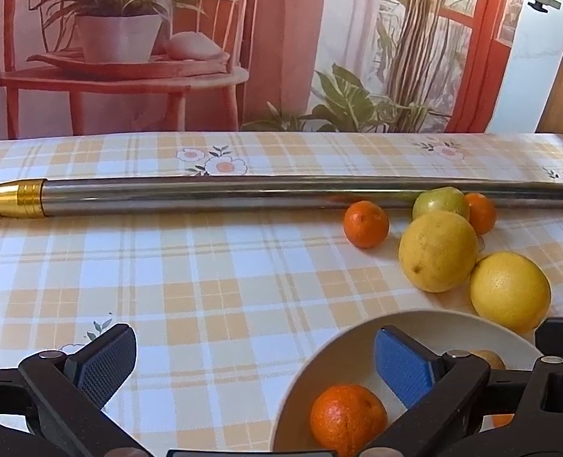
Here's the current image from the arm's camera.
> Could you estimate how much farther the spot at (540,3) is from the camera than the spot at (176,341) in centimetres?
About 54.2 centimeters.
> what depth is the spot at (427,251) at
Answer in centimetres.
Approximately 27.6 centimeters.
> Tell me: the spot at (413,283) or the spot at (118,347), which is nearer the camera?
Should be the spot at (118,347).
